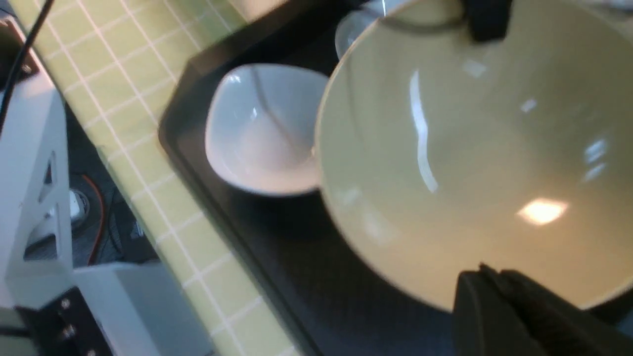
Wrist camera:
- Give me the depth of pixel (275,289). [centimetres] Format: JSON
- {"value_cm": 36.8}
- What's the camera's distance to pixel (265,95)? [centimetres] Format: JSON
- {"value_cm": 39.5}
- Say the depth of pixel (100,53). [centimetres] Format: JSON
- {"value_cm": 43.3}
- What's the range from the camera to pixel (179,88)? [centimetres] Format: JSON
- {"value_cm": 39.7}
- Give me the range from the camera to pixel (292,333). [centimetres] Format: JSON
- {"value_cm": 36.0}
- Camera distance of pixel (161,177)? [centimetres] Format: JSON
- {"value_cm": 39.5}
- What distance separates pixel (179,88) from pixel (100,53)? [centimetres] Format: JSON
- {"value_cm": 10.2}
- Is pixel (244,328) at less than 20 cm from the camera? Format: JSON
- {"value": false}
